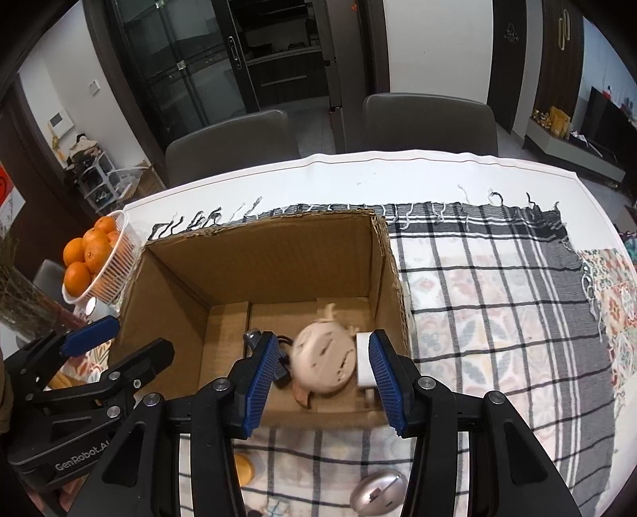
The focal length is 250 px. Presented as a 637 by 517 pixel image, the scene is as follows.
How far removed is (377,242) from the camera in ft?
0.59

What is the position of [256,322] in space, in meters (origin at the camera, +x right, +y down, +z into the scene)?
(-0.083, 0.062, 0.300)

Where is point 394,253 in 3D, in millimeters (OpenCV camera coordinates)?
(101, -29, 334)

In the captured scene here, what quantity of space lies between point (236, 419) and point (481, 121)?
0.72 metres

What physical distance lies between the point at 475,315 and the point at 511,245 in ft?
0.51

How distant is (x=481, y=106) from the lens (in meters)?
0.42

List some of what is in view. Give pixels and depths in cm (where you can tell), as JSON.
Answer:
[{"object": "white charger", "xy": [364, 360]}, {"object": "pink deer toy", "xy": [323, 360], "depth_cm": 22.0}, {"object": "silver mouse", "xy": [378, 493]}, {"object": "open cardboard box", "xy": [263, 254], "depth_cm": 22.4}]

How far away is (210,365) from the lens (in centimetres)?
27.3

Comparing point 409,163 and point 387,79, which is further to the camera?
point 387,79

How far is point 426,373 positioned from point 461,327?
0.07 metres

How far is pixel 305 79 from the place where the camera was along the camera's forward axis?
2.33 metres

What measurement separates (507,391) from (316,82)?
332.2cm

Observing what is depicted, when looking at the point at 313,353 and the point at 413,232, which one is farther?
the point at 413,232

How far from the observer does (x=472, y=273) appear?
11.70 inches

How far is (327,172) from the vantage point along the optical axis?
1.507 feet

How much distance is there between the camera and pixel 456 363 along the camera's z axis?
0.791ft

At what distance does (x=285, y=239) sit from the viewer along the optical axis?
0.674 feet

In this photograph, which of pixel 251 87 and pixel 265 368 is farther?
pixel 251 87
